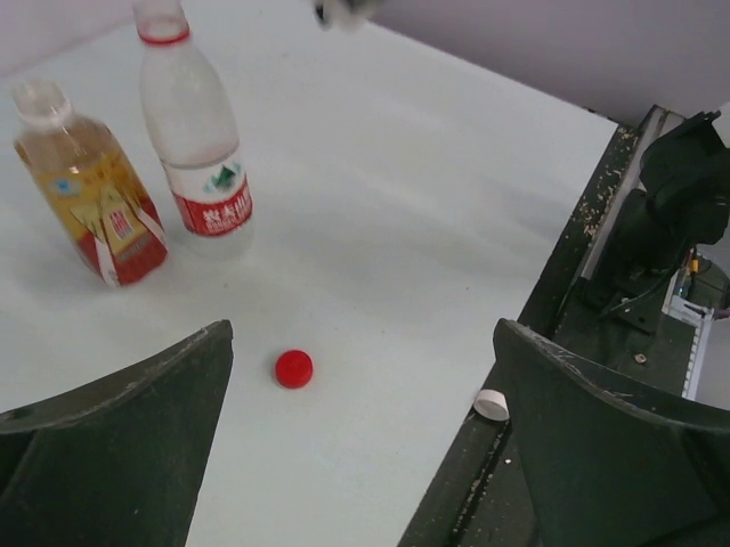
Suppose the image were accidentally flipped horizontally. Would the white cap near (x=491, y=403) then show up to the left or right of the plain bottle near (x=186, y=105)? left
Turn the image a quarter turn counterclockwise. Which of the white cap near (x=491, y=403) or the plain bottle near (x=186, y=105) would then be further right? the white cap
Would a robot that believes the white cap near (x=491, y=403) is further left than the plain bottle near (x=186, y=105) in this view be mistaken? yes
